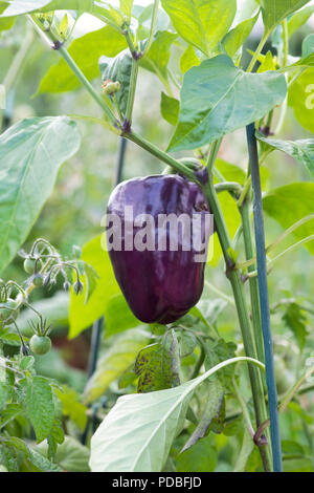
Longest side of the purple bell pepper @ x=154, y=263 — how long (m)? 0.102
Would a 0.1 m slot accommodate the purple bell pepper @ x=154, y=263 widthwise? Yes.
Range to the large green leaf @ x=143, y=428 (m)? 0.543
